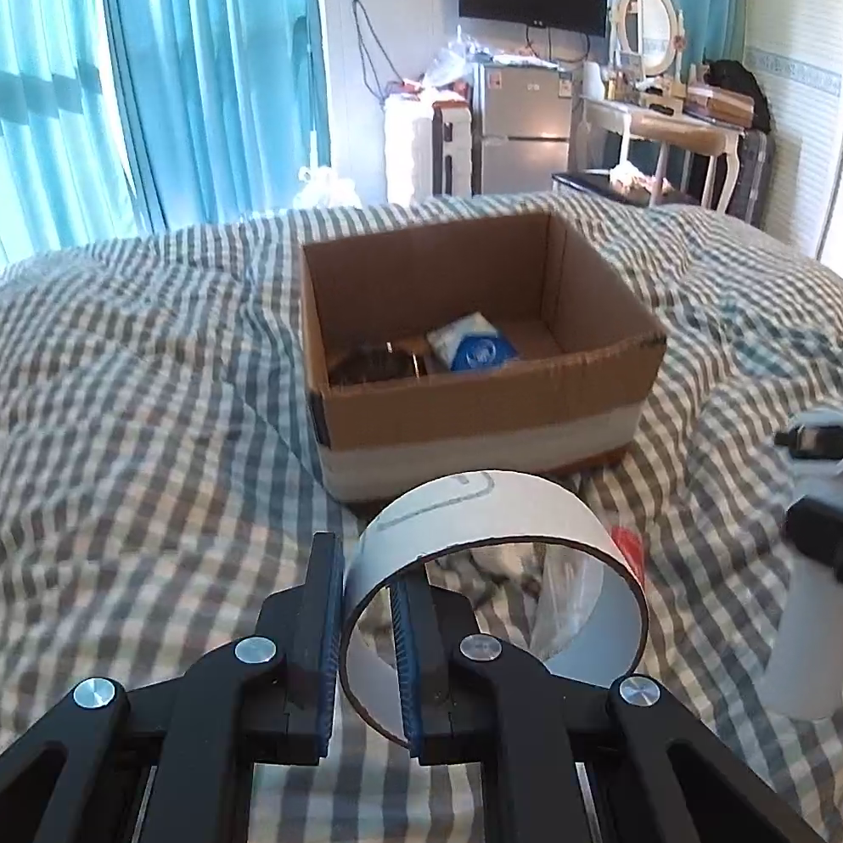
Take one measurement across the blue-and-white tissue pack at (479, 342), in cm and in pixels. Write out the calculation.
Actual size ≈ 5.4 cm
Endpoints: (441, 359), (501, 333)
Size in the image = √((501 - 441)² + (359 - 333)²) = 65 px
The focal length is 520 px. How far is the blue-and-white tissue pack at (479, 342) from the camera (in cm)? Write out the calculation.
Depth = focal length × actual size / size in the image = 520 × 5.4 / 65 = 43.2 cm
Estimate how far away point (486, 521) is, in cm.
10.4
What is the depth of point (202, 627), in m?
0.205
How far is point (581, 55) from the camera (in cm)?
184.7
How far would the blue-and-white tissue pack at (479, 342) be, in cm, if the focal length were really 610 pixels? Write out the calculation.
Depth = focal length × actual size / size in the image = 610 × 5.4 / 65 = 50.7 cm
